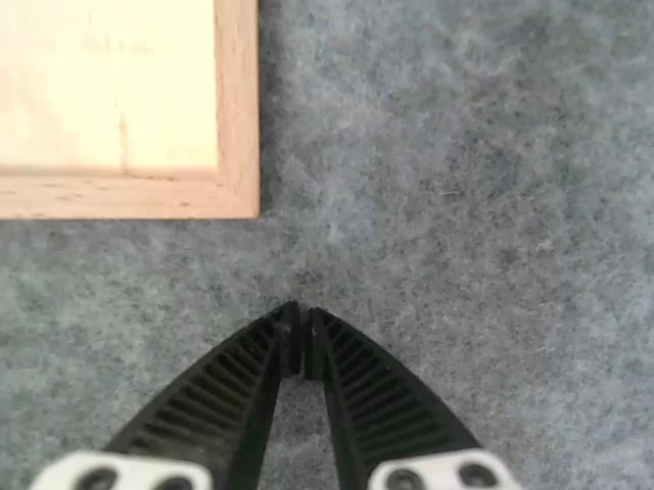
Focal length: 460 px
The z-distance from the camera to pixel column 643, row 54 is 12.5 cm.
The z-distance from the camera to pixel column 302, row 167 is 11.6 cm.
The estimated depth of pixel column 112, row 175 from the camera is 10.9 cm.
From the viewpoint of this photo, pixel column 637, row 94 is 12.6 cm away.
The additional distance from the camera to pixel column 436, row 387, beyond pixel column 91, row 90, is 2.5 cm.
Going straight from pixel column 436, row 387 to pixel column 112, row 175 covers 10.1 cm.
